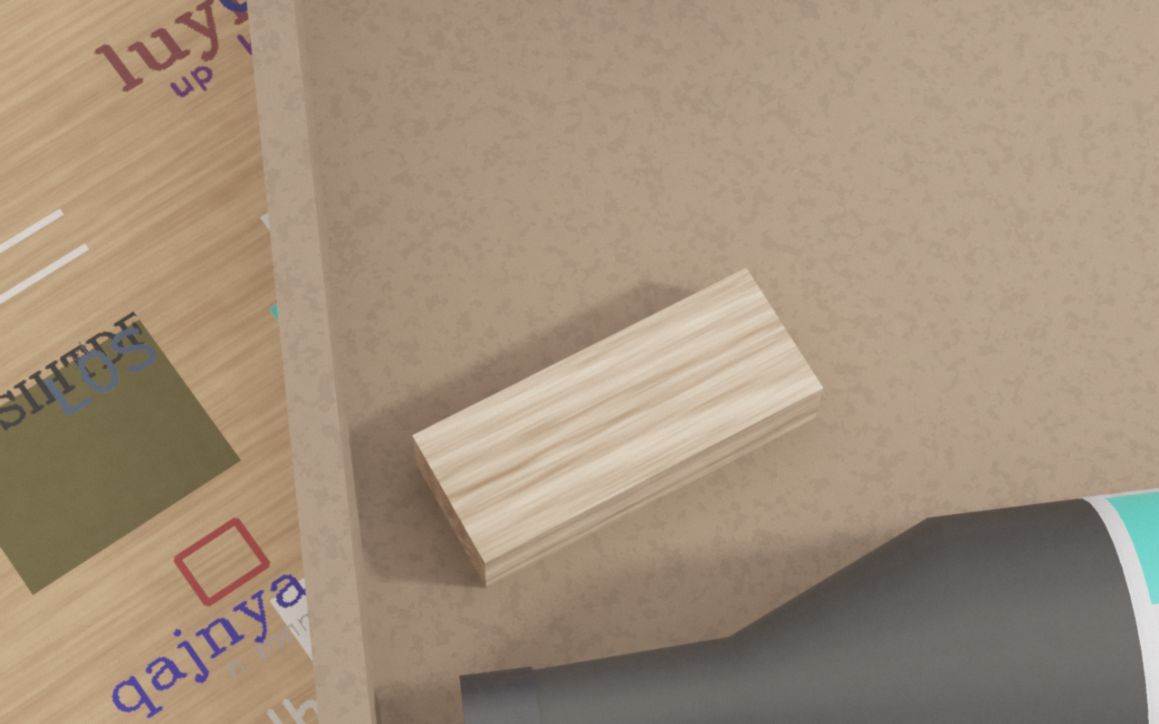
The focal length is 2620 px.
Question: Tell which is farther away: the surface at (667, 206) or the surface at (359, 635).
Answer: surface at (667, 206)

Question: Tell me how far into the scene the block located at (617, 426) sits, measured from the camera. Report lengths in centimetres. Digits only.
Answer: 66.3

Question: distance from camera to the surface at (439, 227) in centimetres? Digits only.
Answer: 70.7

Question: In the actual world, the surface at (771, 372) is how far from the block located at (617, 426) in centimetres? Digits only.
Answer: 4.2

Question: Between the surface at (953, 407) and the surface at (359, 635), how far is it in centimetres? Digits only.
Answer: 18.5

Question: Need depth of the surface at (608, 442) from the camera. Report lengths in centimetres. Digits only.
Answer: 66.2

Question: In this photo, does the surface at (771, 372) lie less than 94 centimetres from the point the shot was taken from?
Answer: yes

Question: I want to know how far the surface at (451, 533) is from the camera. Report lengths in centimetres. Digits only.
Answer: 67.2

